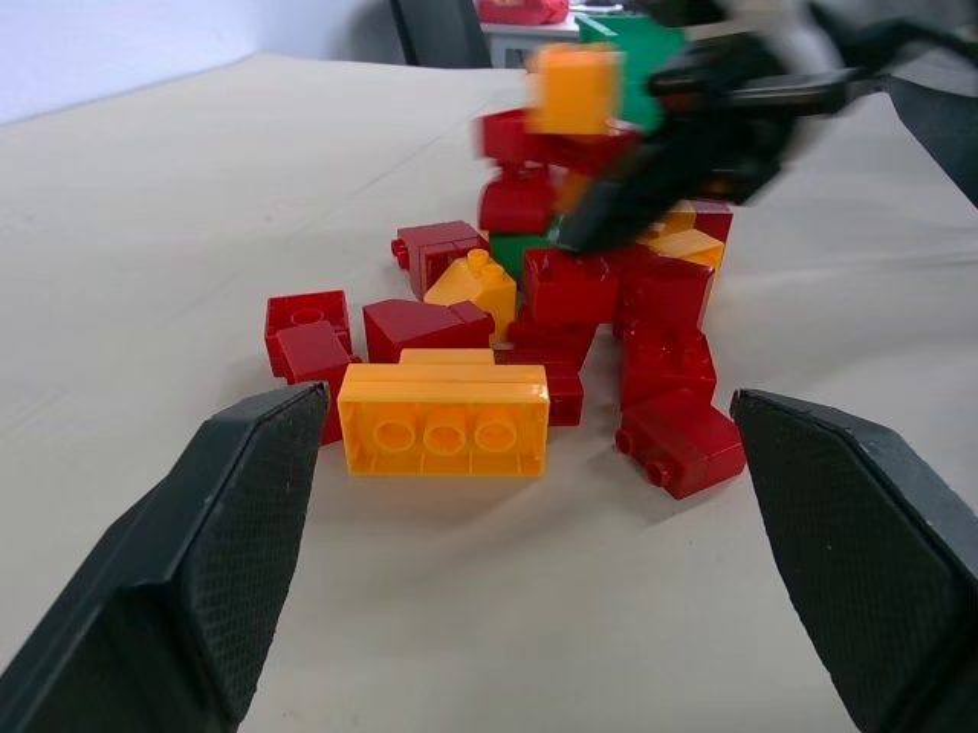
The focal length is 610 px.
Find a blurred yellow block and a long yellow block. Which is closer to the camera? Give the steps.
Blurred yellow block: at (575, 84), depth ≈ 19.4 cm
Long yellow block: at (443, 419), depth ≈ 15.7 cm
Compare the depths: 15.7 < 19.4
Closer to the camera: long yellow block
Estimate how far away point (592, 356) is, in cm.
22.5
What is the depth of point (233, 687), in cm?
6.6
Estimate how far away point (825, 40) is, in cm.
18.4
